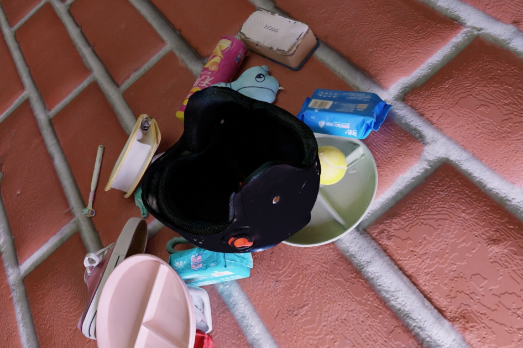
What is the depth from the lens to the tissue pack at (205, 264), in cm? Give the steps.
Opposite edges: (168, 263), (253, 263)
True size across the view ≈ 14.6 cm
Size in pixels = 253 − 168 = 85 px
Focal length ≈ 510 px
Distance from the camera = focal length × true size ÷ size in pixels = 510 × 14.6 ÷ 85 = 87.6 cm
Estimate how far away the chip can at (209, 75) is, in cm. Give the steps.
Opposite edges: (233, 36), (182, 121)
True size across the view ≈ 21.5 cm
Size in pixels = √((233 − 182)² + (121 − 36)²) = 99 px
Distance from the camera = focal length × true size ÷ size in pixels = 510 × 21.5 ÷ 99 = 110.8 cm
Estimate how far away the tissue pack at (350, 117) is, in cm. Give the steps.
Opposite edges: (301, 107), (385, 118)
True size across the view ≈ 14.9 cm
Size in pixels = √((385 − 301)² + (118 − 107)²) = 85 px
Distance from the camera = focal length × true size ÷ size in pixels = 510 × 14.9 ÷ 85 = 89.4 cm
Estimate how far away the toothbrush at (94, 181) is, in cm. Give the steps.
Opposite edges: (98, 145), (89, 217)
True size across the view ≈ 16.9 cm
Size in pixels = √((98 − 89)² + (217 − 145)²) = 73 px
Distance from the camera = focal length × true size ÷ size in pixels = 510 × 16.9 ÷ 73 = 118.1 cm
